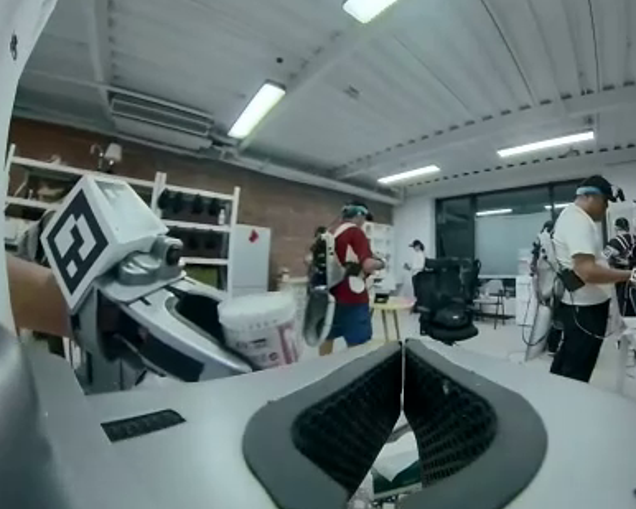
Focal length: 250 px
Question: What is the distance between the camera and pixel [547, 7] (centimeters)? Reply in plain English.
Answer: The distance between the lens and pixel [547, 7] is 70.1 cm.

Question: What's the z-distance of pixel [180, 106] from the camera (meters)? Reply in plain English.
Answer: Pixel [180, 106] appears at a camera distance of 2.921 m.

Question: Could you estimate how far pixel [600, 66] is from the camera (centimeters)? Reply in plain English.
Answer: Pixel [600, 66] sits 85.8 cm from the camera.

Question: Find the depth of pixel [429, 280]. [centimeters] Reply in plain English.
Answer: The depth of pixel [429, 280] is 258.7 cm.

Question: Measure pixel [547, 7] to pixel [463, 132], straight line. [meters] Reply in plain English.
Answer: A string stretched from pixel [547, 7] to pixel [463, 132] would measure 1.882 m.

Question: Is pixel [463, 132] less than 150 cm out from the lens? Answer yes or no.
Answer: no

